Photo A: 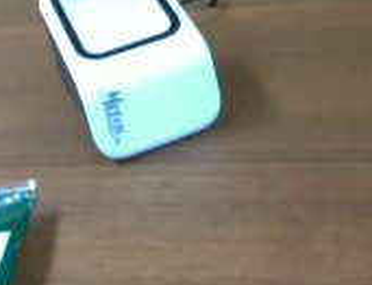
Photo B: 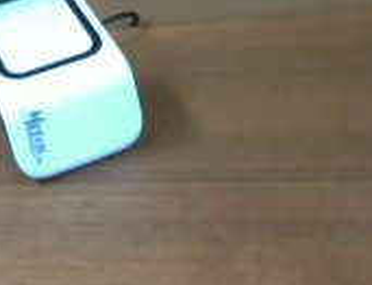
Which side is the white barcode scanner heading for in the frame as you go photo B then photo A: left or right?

right

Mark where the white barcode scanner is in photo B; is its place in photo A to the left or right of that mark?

right

